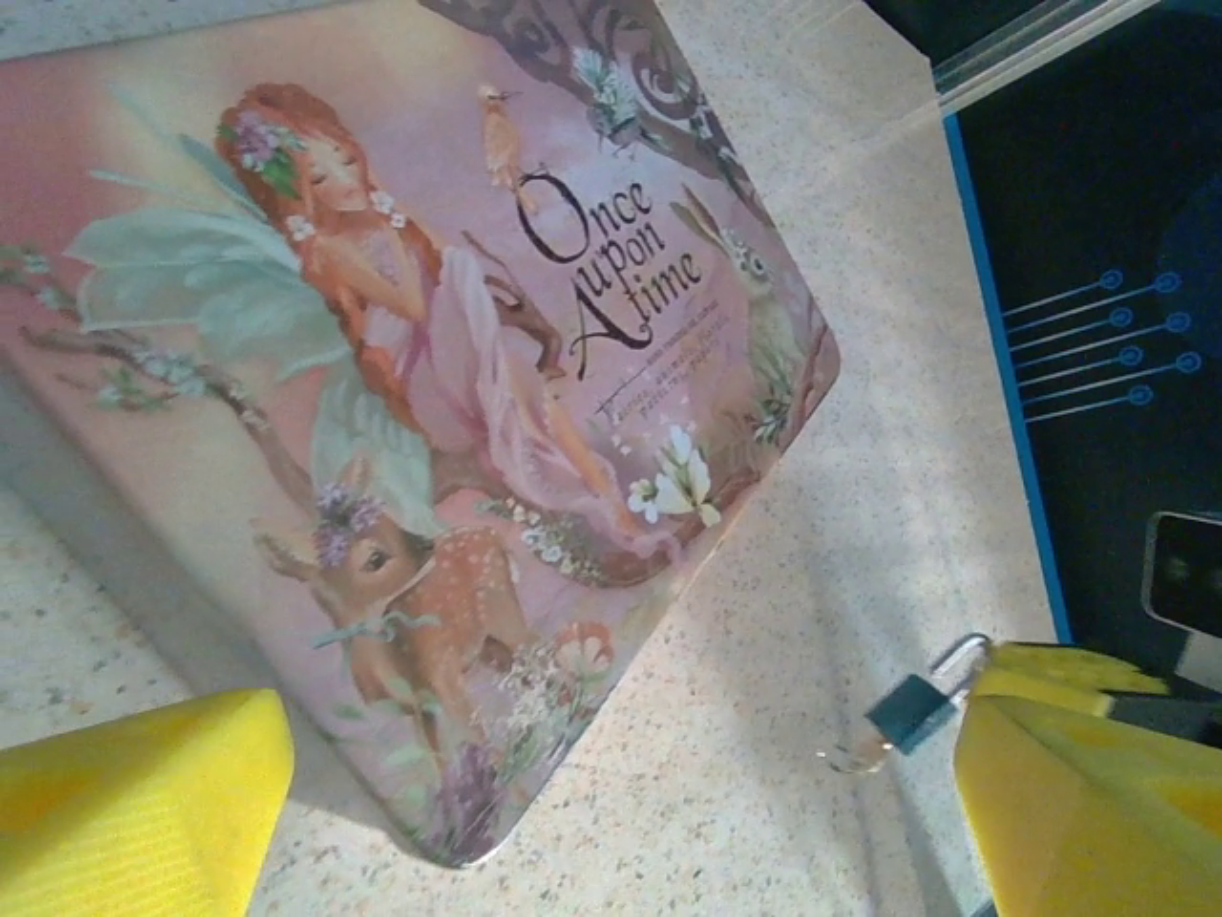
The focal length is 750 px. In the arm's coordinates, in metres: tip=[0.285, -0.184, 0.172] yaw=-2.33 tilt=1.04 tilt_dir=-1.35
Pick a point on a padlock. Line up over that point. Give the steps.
Padlock: pixel (913, 707)
Going straight down, the gripper lands at: (360, 720)
Offset right in the image ≈ 0.192 m
Offset up in the image ≈ 0.003 m
Image right, in the arm's axes = (cos(yaw), sin(yaw)) = (cos(-2.33), sin(-2.33)) = (-0.688, -0.725)
Image up, in the arm's axes = (-sin(yaw), cos(yaw)) = (0.725, -0.688)
Move = offset right × image right + offset up × image up = 0.192 × (-0.688, -0.725) + 0.003 × (0.725, -0.688) = (-0.130, -0.141) m
Goal = tip + move = (0.285, -0.184) + (-0.130, -0.141) = (0.155, -0.325) m
Distance to move = √((-0.130)² + (-0.141)²) = 0.192 m
Already lined up (within 0.02 m)? 0.192 ≥ 0.02, so no
